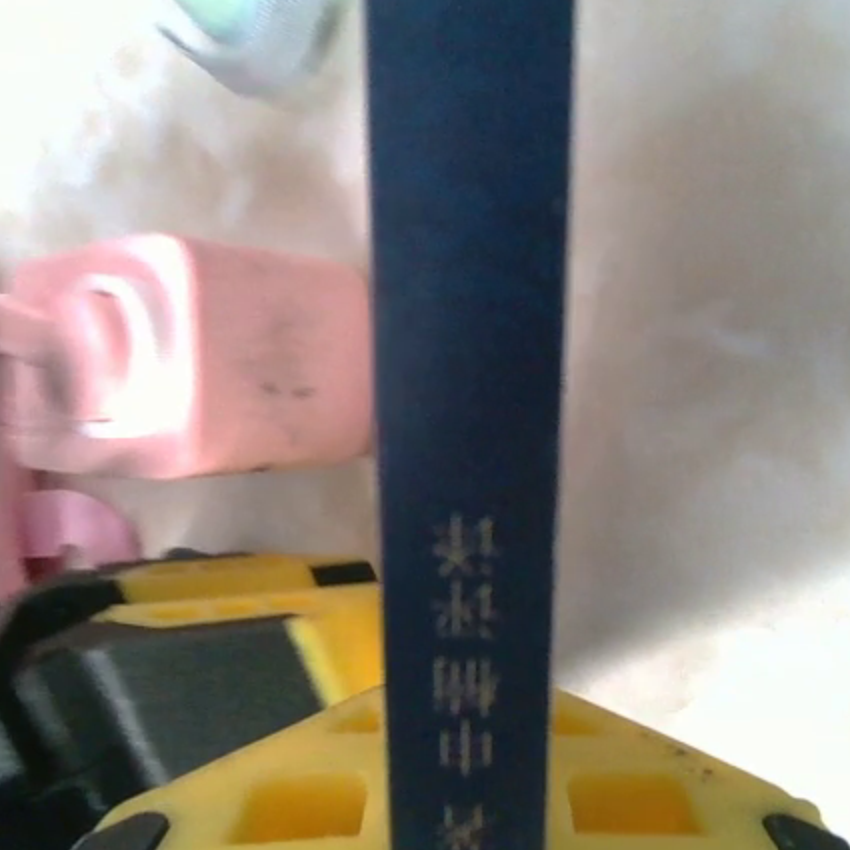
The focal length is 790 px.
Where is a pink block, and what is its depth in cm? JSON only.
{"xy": [195, 353], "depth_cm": 16.2}
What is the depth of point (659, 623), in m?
0.175
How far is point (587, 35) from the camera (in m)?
0.178
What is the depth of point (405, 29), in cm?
4.2
